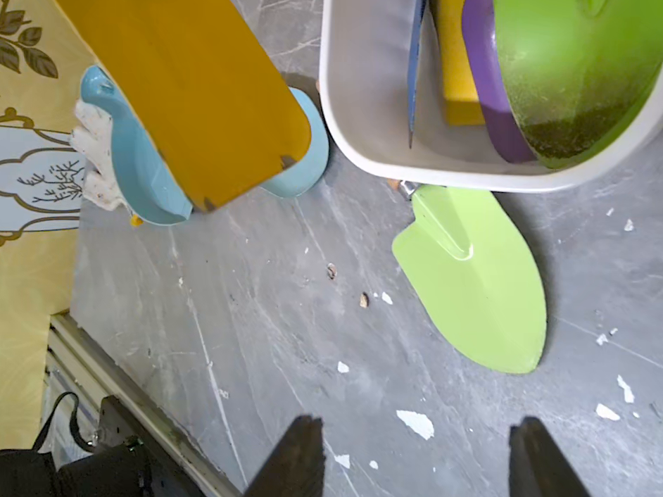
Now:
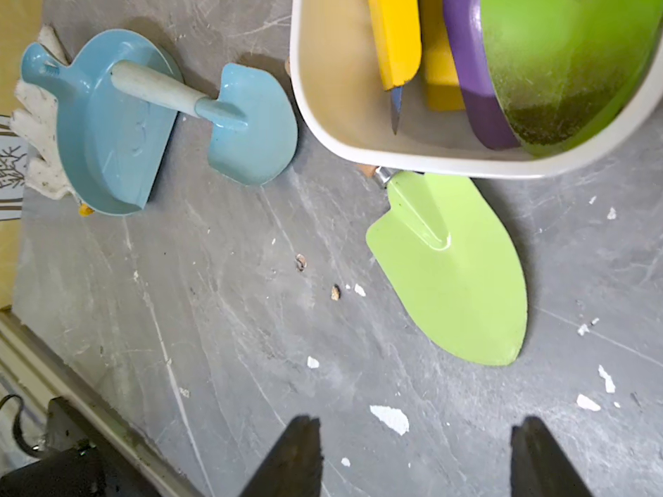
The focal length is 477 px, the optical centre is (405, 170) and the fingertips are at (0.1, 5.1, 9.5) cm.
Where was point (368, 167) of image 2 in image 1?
[393, 180]
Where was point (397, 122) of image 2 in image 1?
[412, 137]
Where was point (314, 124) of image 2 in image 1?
[341, 140]
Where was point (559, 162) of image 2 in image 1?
[573, 175]
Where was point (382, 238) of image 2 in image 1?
[407, 248]
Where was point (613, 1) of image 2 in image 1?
[623, 20]
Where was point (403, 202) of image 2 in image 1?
[427, 213]
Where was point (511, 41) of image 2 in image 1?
[525, 60]
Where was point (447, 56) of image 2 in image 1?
[467, 74]
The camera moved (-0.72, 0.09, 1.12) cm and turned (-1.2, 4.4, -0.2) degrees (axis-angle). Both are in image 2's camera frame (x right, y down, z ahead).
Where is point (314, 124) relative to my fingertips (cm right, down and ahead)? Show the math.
Same point in image 1: (341, 140)
Lens distortion: small
Corrected for the turn = (341, 140) rotated by (1.2, -4.4, 0.2) degrees = (303, 129)
Disparity in x = 303 - 314 = -11 px
Pixels from centre = 303 - 405 = -102 px
Depth = (focal length * move right - pixels from centre * move ahead) / disparity = (477 * (-0.72) - (-102) * 1.12) / (-11) = (-343.44 - (-114.24)) / (-11) = -229.2 / (-11) = 20.8 cm
Right of the camera = (x - centre x) * depth / focal length = (314 - 405) * 20.8 / 477 = -4.0 cm
Down from the camera = (y - centre y) * depth / focal length = (124 - 170) * 20.8 / 477 = -2.0 cm
Offset = (right, down, depth) - fingertips = (-4.0, -2.0, 20.8) - (0.1, 5.1, 9.5) = (-4.1, -7.1, 11.3) cm
If I closed now, would that point be between the fingertips? no
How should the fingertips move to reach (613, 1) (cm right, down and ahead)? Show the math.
Same point in image 1: (623, 20)
Lens distortion: small
Corrected for the turn = (623, 20) rotated by (1.2, -4.4, 0.2) degrees = (582, 15)
Disparity in x = 582 - 613 = -31 px
Pixels from centre = 582 - 405 = 177 px
Depth = (focal length * move right - pixels from centre * move ahead) / disparity = (477 * (-0.72) - 177 * 1.12) / (-31) = (-343.44 - 198.24) / (-31) = -541.68 / (-31) = 17.5 cm
Right of the camera ~ 7.6 cm
Down from the camera ~ -5.8 cm
Offset = (right, down, depth) - fingertips = (7.6, -5.8, 17.5) - (0.1, 5.1, 9.5) = (7.5, -10.9, 8.0) cm
If I closed now, would that point be between the fingertips? no
